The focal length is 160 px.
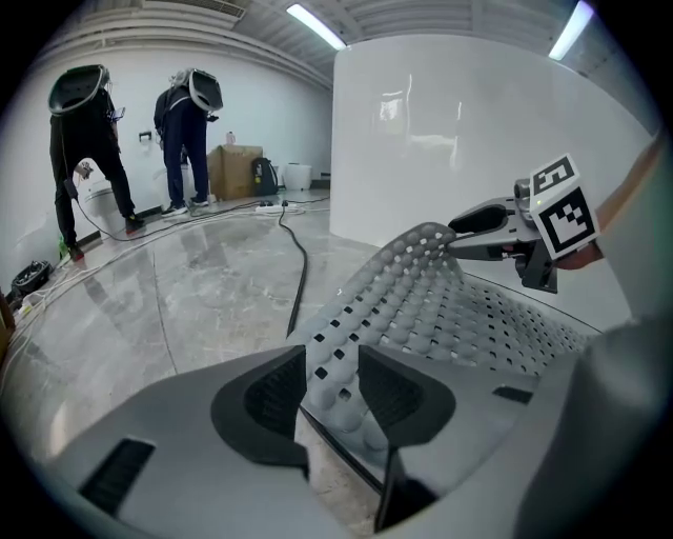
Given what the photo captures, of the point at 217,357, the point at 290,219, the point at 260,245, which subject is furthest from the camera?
the point at 290,219

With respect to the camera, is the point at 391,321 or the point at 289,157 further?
the point at 289,157

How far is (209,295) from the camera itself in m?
0.22

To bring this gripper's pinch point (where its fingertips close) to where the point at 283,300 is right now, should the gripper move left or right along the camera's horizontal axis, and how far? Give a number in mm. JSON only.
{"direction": "left", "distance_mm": 85}

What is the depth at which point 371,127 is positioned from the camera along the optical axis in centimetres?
29.9

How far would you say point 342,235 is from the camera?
47.1 centimetres

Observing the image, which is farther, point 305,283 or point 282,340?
point 305,283

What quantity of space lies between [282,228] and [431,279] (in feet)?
1.55

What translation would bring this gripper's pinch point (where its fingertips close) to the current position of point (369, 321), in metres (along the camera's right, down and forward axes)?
(0.027, 0.002, 0.047)

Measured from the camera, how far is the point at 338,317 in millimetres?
182

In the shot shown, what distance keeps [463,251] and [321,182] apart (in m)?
3.60

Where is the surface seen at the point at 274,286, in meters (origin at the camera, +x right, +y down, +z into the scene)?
(-0.101, 0.031, 0.251)

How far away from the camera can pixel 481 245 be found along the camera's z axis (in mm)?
146

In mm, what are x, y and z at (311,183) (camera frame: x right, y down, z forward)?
(-543, -1906, 3297)

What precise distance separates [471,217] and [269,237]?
479mm

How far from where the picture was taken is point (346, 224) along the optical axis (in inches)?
17.72

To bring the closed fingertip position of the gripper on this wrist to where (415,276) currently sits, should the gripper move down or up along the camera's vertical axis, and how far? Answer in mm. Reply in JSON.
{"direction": "up", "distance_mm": 41}

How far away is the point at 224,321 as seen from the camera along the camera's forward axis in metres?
0.18

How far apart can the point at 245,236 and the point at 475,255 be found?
55.5 centimetres

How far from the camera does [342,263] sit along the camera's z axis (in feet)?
1.08

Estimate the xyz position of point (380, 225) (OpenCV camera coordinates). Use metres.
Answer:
(0.115, -0.111, 0.398)

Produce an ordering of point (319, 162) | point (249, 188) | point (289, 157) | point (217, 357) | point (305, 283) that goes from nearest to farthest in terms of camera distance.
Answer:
point (217, 357) → point (305, 283) → point (249, 188) → point (289, 157) → point (319, 162)

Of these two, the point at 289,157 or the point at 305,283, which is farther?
the point at 289,157

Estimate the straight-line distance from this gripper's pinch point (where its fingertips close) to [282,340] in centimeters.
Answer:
9.4

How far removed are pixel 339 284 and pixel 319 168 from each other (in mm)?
4093

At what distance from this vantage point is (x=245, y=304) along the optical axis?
21.1 centimetres

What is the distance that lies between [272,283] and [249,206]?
952 millimetres
